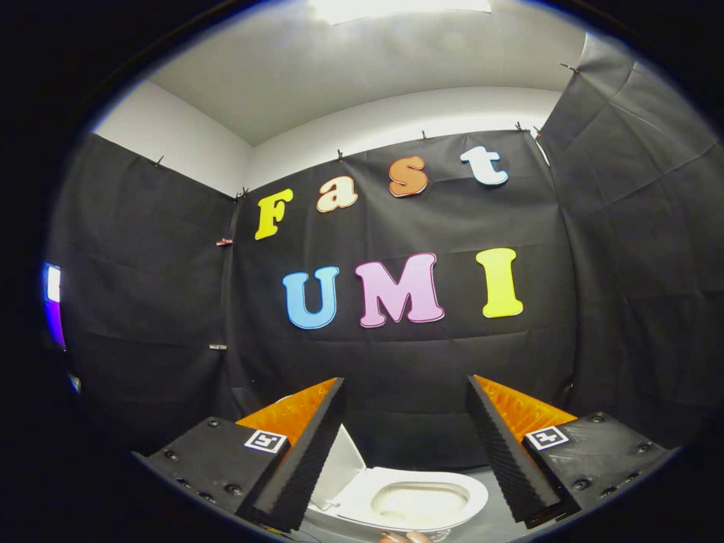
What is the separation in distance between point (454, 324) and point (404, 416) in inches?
18.66

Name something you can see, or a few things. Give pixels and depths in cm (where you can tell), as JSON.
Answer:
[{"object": "booth wall", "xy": [401, 362], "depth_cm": 85.5}, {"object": "toilet", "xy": [409, 501]}]

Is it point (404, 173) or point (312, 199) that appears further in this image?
point (312, 199)

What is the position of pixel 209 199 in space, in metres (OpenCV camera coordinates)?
(-1.146, -0.599, 1.487)

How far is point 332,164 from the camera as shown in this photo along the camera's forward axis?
1.351 metres

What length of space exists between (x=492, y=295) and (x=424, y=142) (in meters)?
0.975

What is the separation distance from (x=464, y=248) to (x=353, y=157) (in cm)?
91.5

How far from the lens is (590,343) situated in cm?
53.2

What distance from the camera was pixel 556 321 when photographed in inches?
25.73

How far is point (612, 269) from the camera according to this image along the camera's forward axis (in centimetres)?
47.6

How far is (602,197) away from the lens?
0.497 metres

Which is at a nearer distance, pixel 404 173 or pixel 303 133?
pixel 404 173

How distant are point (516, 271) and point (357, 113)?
7.353 feet

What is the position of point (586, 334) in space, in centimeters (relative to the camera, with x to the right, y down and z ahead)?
(75.3, 24.6, 55.8)

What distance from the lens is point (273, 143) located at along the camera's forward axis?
95.57 inches

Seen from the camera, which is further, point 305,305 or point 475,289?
point 305,305

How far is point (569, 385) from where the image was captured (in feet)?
1.852

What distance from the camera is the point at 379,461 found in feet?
2.596
